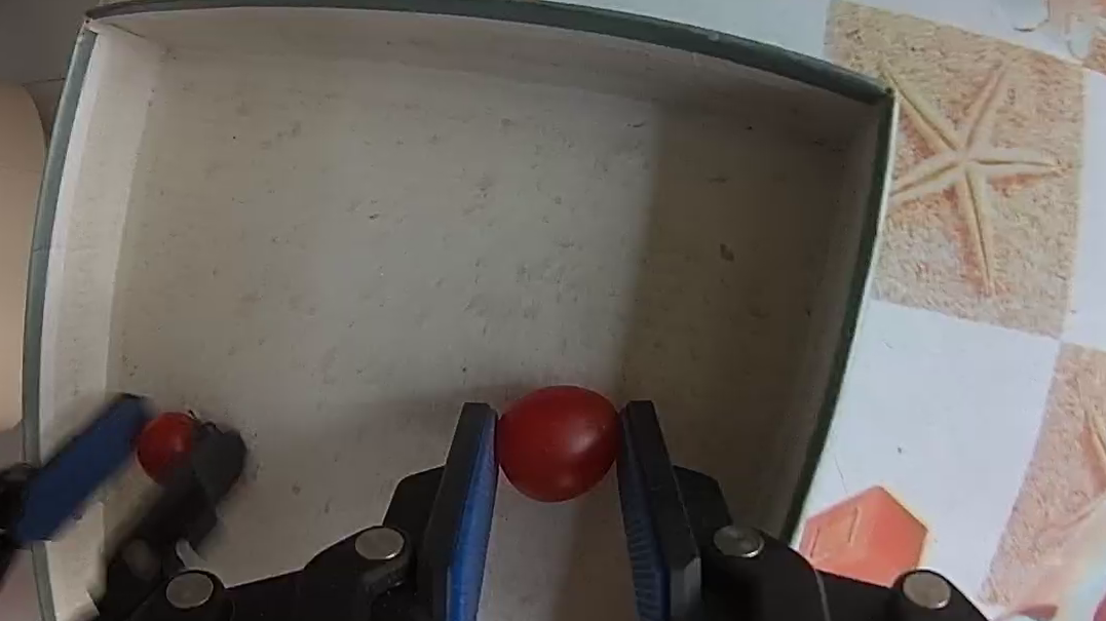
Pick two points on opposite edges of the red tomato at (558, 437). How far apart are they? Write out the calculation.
Actual size ≈ 2.2 cm
Edges: (558, 386), (558, 500)
Size in pixels = 500 - 386 = 114 px
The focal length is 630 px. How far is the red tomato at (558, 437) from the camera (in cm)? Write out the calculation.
Distance = focal length * actual size / size in pixels = 630 * 2.2 / 114 = 12.2 cm
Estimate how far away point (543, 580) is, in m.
0.133
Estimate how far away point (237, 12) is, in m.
0.129
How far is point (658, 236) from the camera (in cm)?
12.9
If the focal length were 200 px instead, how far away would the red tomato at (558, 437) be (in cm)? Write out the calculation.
Distance = focal length * actual size / size in pixels = 200 * 2.2 / 114 = 3.9 cm
